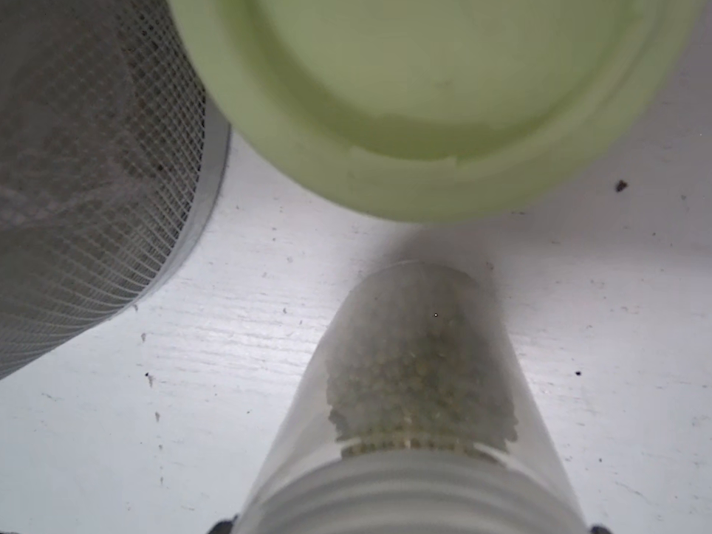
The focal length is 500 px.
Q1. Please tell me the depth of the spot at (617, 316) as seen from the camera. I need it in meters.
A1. 0.177 meters or so.

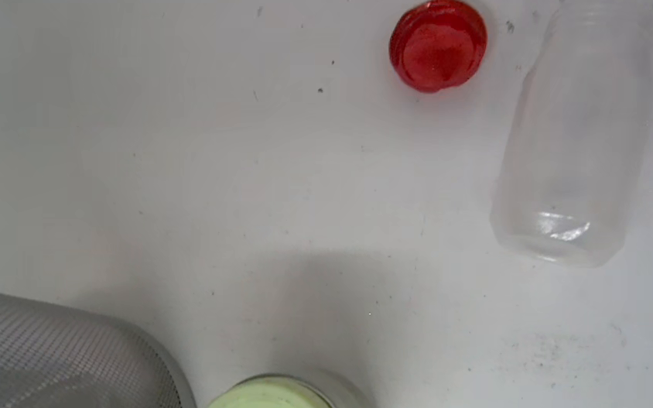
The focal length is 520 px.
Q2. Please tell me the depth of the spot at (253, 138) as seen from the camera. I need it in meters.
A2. 0.397 meters or so.

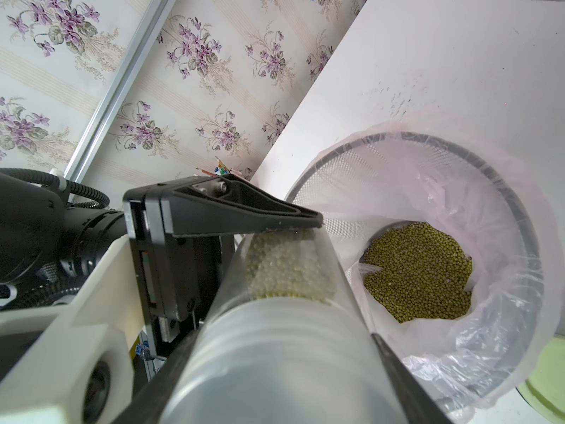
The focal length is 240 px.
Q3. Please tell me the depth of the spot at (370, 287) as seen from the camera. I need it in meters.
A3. 0.441 meters or so.

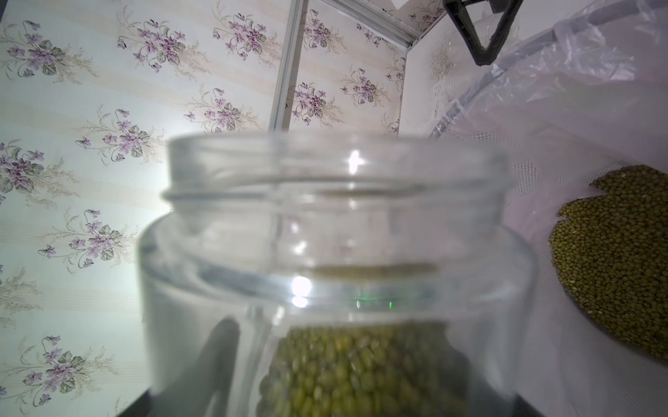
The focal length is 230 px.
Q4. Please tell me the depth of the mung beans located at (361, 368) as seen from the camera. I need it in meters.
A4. 0.179 meters or so.

